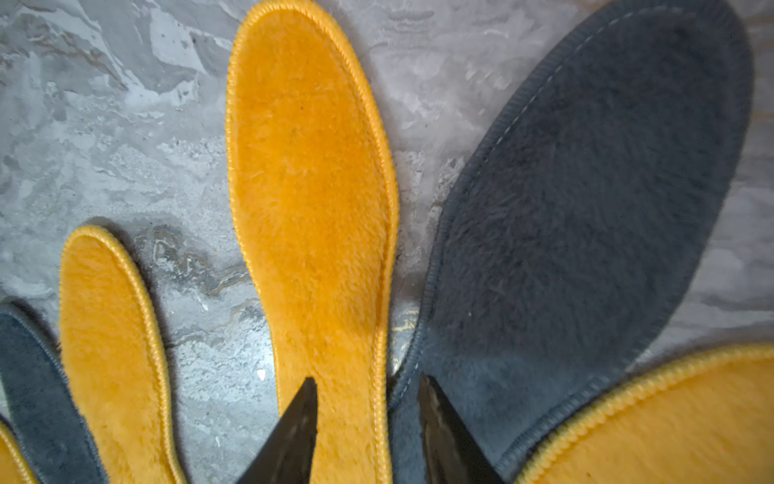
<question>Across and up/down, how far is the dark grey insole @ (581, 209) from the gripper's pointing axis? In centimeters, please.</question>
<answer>7.3 cm to the right, 5.4 cm up</answer>
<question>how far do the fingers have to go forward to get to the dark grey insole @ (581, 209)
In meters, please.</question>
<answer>0.027 m</answer>
